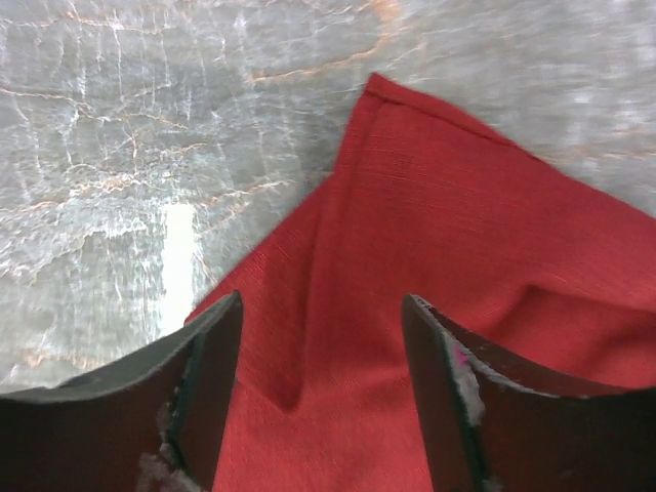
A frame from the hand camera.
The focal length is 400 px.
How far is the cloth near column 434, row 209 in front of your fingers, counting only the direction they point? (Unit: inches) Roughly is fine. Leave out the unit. 2
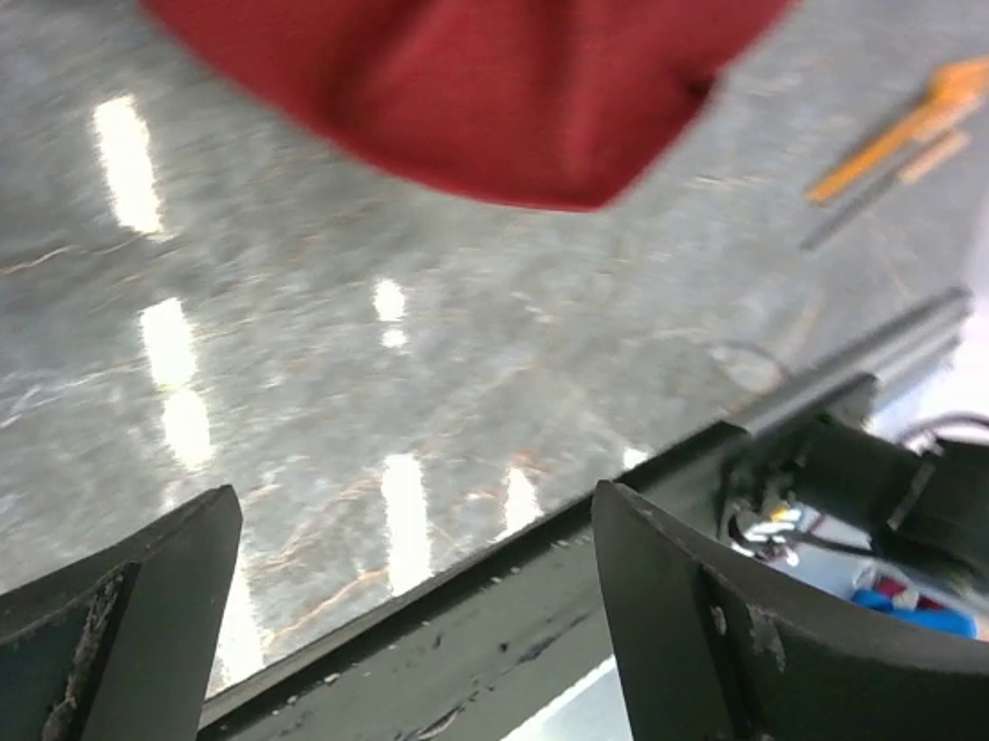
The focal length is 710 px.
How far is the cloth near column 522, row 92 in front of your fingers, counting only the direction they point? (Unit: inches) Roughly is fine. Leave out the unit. 6
